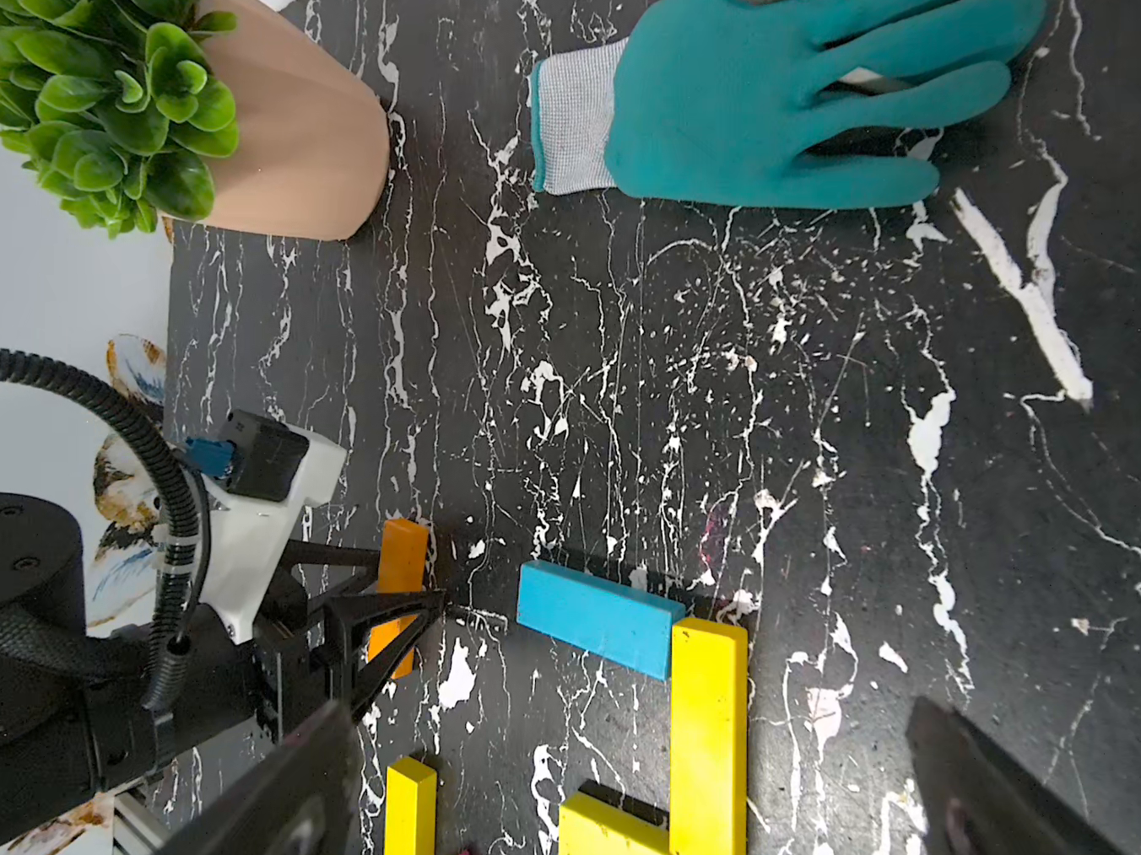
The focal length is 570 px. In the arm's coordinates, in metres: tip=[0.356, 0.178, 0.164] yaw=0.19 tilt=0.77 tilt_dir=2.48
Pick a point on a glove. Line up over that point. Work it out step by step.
Glove: at (772, 71)
Where the gripper would land: (853, 579)
Offset right in the picture: about -0.019 m
Offset up in the picture: about 0.187 m
Picture right, in the arm's axes = (cos(yaw), sin(yaw)) = (cos(0.19), sin(0.19)) = (0.982, 0.189)
Picture up, in the arm's axes = (-sin(yaw), cos(yaw)) = (-0.189, 0.982)
Move = offset right * picture right + offset up * picture up = -0.019 * (0.982, 0.189) + 0.187 * (-0.189, 0.982) = (-0.054, 0.180) m
Goal = tip + move = (0.356, 0.178) + (-0.054, 0.180) = (0.302, 0.358) m
Distance to move = sqrt((-0.054)^2 + 0.180^2) = 0.188 m
Already lined up (within 0.02 m)? 0.188 >= 0.02, so no
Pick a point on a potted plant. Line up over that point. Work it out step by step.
Potted plant: at (115, 63)
Where the gripper would land: (853, 579)
Offset right in the picture: about -0.281 m
Offset up in the picture: about 0.211 m
Picture right, in the arm's axes = (cos(yaw), sin(yaw)) = (cos(0.19), sin(0.19)) = (0.982, 0.189)
Picture up, in the arm's axes = (-sin(yaw), cos(yaw)) = (-0.189, 0.982)
Move = offset right * picture right + offset up * picture up = -0.281 * (0.982, 0.189) + 0.211 * (-0.189, 0.982) = (-0.316, 0.154) m
Goal = tip + move = (0.356, 0.178) + (-0.316, 0.154) = (0.040, 0.332) m
Distance to move = sqrt((-0.316)^2 + 0.154^2) = 0.352 m
Already lined up (within 0.02 m)? 0.352 >= 0.02, so no
